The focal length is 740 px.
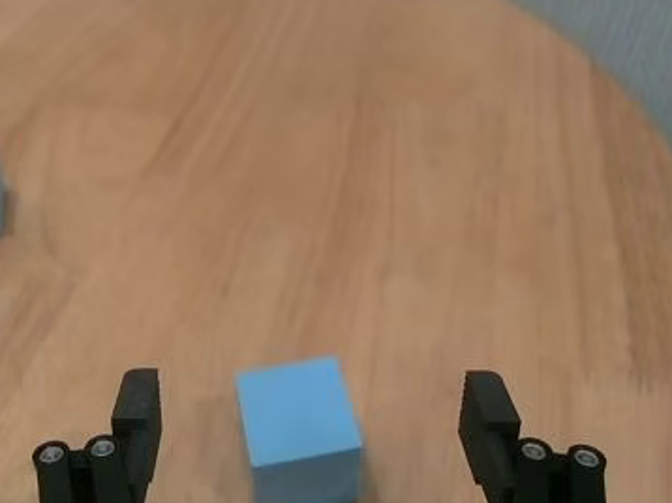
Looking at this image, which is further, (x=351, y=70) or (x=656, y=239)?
(x=351, y=70)

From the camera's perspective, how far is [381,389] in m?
0.248

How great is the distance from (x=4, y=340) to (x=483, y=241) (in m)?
0.183

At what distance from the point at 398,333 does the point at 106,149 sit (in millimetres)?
163

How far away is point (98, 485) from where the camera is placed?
0.131 m

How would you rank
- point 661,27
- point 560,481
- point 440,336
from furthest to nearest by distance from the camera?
point 661,27
point 440,336
point 560,481

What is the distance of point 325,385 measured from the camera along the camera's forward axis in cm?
21.2

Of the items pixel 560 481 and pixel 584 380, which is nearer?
pixel 560 481

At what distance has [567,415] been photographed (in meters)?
0.244

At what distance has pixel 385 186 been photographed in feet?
1.047

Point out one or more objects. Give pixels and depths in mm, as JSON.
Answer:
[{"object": "cube", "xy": [299, 432], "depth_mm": 201}]

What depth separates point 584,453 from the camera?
14.7 centimetres

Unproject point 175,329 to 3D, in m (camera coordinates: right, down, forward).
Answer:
(-0.057, 0.027, 0.261)

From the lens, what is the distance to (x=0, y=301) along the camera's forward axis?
0.267 m

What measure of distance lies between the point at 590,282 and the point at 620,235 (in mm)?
31

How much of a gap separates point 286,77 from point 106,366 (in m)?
0.190

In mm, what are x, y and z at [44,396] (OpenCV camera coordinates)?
(-96, 48, 239)

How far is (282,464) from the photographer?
0.644 feet
